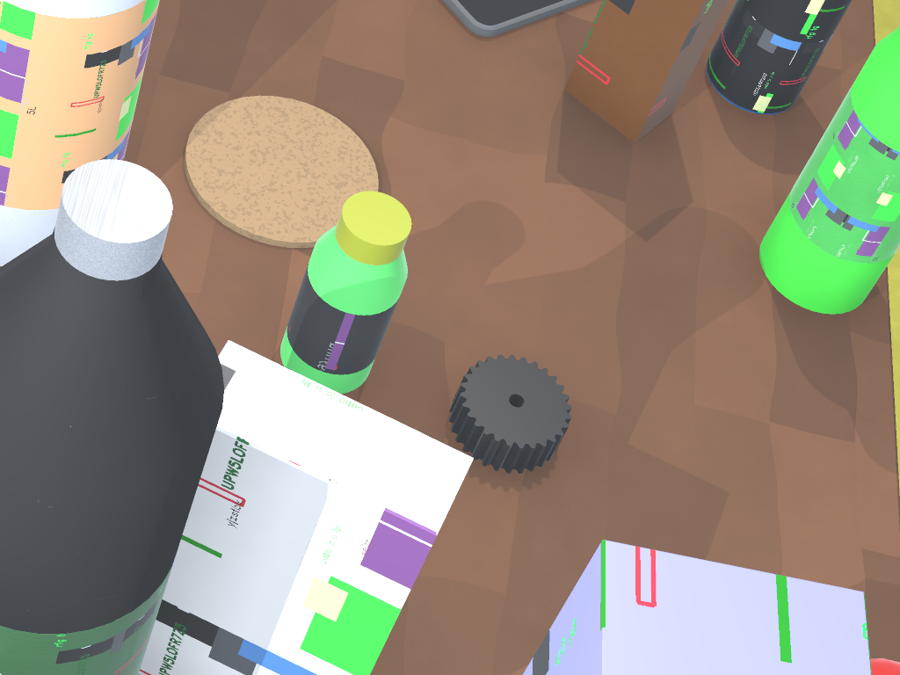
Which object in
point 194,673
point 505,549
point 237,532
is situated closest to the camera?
point 237,532

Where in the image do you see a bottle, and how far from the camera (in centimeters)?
(97, 427), 60.3 centimeters

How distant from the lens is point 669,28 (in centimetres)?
105.8

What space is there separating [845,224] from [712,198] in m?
0.096

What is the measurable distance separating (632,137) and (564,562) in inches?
10.70

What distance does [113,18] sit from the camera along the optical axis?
848 millimetres

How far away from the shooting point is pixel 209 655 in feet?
2.664

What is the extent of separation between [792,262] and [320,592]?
39.1 cm

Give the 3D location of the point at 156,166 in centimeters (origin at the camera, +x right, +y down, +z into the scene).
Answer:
(-13.9, -8.1, 101.3)

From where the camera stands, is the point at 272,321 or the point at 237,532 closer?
the point at 237,532

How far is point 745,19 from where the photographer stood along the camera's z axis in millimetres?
1115

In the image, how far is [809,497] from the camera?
99.5cm

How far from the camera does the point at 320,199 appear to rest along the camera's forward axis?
3.355 feet

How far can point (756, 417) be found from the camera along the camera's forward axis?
1017mm

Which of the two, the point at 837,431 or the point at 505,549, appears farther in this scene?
the point at 837,431

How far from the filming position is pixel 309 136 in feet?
3.434

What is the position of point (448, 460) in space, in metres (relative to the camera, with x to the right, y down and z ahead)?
(0.000, 0.042, 0.732)

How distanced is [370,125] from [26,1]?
26.9 cm
